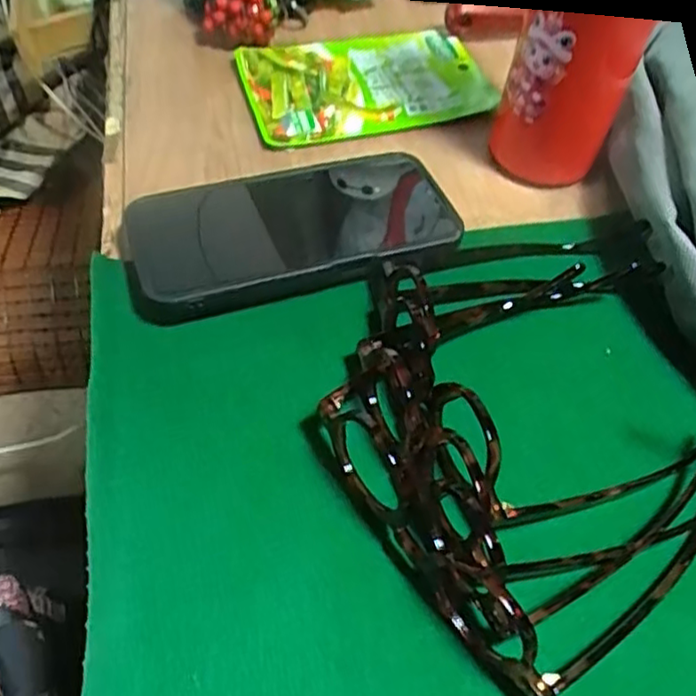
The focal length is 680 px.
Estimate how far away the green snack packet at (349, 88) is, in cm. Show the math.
Opposite edges: (246, 101), (486, 76)
Real size ≈ 16.7 cm
Size in the image = √((486 − 246)² + (101 − 76)²) = 241 px
Depth = focal length × real size / size in the image = 680 × 16.7 / 241 = 47.1 cm
